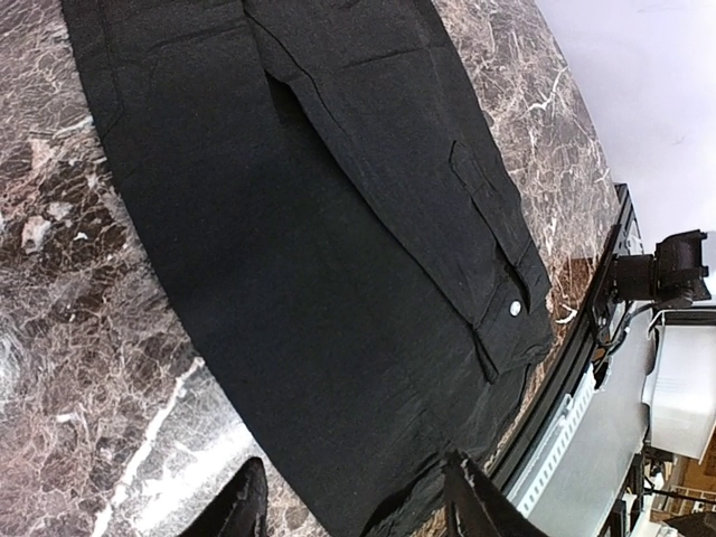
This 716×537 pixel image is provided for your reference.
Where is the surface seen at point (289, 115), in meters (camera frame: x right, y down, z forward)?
(-0.031, -0.082, 0.192)

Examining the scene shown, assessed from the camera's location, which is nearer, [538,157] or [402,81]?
[402,81]

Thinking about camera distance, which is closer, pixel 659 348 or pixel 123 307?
pixel 123 307

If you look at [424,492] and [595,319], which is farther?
[595,319]

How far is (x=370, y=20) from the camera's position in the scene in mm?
226

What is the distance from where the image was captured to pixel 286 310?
0.621 feet

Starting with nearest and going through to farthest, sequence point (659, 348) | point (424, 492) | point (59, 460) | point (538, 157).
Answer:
1. point (59, 460)
2. point (424, 492)
3. point (538, 157)
4. point (659, 348)

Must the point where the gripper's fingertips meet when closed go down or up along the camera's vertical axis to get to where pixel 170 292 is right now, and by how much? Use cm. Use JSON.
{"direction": "up", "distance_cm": 4.4}

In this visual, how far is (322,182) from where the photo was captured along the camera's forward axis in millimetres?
202

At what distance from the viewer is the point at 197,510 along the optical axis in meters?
0.159

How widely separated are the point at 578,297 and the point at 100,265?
0.447 meters

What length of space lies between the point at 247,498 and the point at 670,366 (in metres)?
0.835

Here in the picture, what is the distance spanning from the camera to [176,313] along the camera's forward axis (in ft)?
0.529

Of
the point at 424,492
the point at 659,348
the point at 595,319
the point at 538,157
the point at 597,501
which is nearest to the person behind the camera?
the point at 424,492

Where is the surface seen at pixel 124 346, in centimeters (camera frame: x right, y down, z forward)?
(-9.9, 3.4, 14.9)

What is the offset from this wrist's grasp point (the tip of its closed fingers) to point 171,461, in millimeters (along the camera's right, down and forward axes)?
(-87, 38, 63)

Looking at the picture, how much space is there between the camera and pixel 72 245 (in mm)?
137

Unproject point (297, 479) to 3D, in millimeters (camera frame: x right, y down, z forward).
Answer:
(-28, 114, 187)

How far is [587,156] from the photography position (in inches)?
17.11

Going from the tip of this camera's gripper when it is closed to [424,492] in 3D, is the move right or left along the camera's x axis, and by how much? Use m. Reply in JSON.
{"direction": "right", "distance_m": 0.050}

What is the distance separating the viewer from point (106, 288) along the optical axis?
0.145 m

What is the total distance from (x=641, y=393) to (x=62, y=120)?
89.0 centimetres

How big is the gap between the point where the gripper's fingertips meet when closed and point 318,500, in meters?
0.128

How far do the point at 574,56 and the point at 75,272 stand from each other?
64.4 cm

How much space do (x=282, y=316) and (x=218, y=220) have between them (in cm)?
5.6

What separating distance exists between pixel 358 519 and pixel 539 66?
488mm

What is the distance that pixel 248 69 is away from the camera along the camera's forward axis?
177 mm
